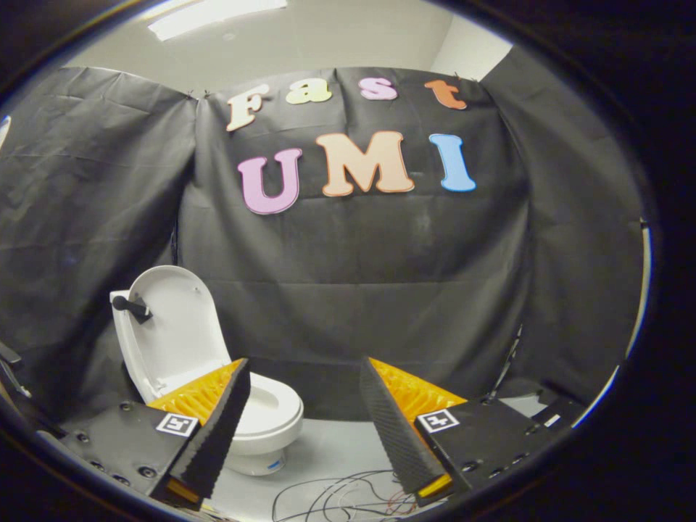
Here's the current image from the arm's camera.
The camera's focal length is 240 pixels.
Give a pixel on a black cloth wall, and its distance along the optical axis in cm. (346, 290), 85.8 cm
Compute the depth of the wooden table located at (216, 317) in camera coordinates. No wooden table in view.
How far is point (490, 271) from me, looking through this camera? 80.2 cm.
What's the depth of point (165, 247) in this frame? 83.7 cm.
